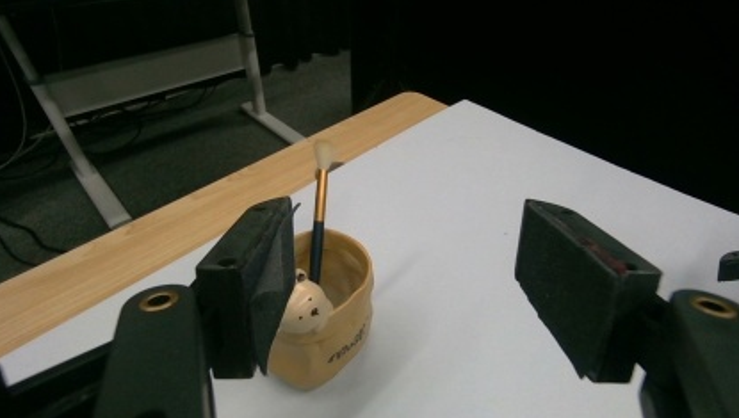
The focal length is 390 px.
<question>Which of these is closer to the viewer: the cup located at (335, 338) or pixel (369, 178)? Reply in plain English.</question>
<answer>It looks like the cup located at (335, 338) is nearer.</answer>
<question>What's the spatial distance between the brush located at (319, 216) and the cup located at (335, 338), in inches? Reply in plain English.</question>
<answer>I'd say 3.1 in.</answer>
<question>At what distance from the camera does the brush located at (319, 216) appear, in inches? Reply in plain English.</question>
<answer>Its depth is about 10.3 in.</answer>
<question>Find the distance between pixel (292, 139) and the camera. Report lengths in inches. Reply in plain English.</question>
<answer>Roughly 64.9 in from the viewpoint.</answer>
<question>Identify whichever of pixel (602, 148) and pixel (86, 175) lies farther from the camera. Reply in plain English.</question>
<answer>Pixel (86, 175) lies farther out.</answer>
